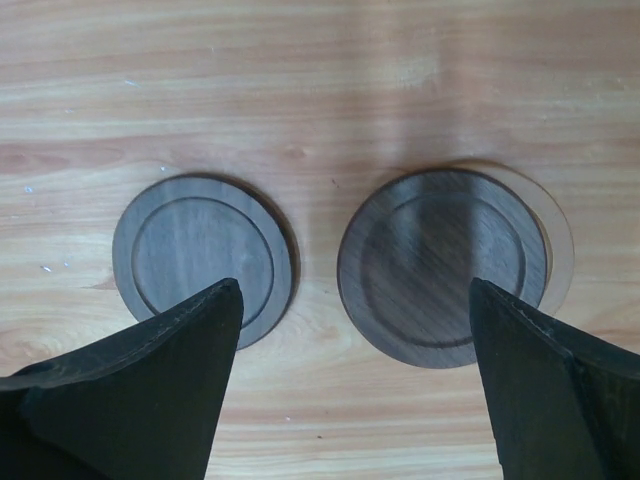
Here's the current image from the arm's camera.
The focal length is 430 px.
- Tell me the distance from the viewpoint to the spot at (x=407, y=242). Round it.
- about 19 centimetres
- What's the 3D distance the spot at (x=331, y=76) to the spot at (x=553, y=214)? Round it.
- about 12 centimetres
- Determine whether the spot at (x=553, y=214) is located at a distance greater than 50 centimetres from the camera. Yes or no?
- no
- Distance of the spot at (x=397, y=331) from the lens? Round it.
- about 20 centimetres
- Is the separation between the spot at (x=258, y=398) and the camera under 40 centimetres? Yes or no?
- yes
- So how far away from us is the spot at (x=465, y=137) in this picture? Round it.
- about 19 centimetres
